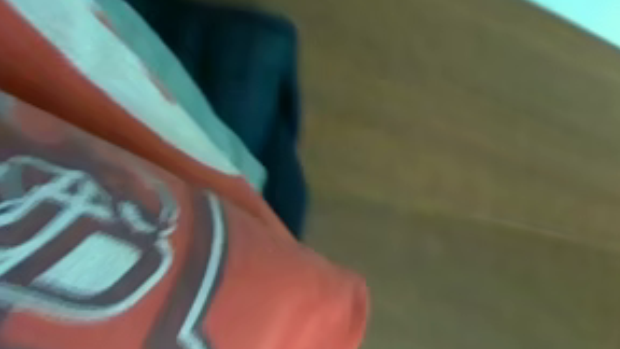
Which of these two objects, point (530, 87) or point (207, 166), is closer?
point (207, 166)

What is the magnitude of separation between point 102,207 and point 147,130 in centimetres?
4.4

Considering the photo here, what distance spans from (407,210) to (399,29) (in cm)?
10.0

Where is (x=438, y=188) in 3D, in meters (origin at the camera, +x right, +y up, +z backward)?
(0.072, -0.008, -0.387)

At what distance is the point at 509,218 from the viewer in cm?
41.2

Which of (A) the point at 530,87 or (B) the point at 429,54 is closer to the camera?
(B) the point at 429,54

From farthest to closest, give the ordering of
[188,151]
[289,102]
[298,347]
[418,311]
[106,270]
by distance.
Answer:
1. [418,311]
2. [289,102]
3. [188,151]
4. [298,347]
5. [106,270]

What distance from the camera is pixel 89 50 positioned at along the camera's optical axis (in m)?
0.193

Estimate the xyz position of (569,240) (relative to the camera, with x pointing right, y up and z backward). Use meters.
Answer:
(0.169, -0.043, -0.436)

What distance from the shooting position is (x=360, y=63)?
14.58 inches

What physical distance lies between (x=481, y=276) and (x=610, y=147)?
6.01 inches

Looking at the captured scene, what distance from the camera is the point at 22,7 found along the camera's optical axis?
0.595ft

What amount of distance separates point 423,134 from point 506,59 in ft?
0.284

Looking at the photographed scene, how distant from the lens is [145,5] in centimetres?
28.0

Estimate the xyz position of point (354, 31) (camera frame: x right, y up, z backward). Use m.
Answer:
(0.024, 0.075, -0.371)

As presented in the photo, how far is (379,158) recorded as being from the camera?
0.370 m

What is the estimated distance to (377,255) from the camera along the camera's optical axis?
0.363m

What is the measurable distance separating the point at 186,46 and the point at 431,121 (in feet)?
0.529

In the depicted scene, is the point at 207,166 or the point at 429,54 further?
the point at 429,54

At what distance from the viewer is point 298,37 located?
1.161 feet

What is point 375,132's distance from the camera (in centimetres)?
37.0

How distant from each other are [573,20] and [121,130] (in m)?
0.357

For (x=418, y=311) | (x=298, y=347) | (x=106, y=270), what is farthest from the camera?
(x=418, y=311)
